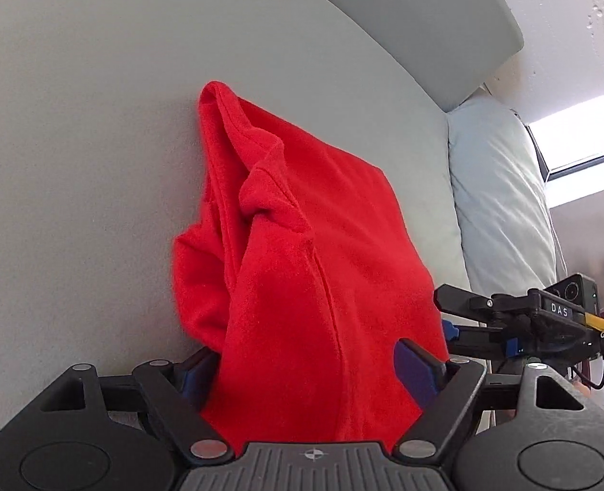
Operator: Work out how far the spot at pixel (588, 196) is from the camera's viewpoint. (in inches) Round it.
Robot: approximately 41 inches
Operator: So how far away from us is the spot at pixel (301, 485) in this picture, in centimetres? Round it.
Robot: approximately 5 centimetres
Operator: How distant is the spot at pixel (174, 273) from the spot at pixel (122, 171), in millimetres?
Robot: approximately 53 millimetres
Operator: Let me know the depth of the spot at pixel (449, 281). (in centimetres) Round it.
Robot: approximately 37 centimetres
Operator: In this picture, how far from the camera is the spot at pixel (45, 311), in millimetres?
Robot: approximately 101 millimetres
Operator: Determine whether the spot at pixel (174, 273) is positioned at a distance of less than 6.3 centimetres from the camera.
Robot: no
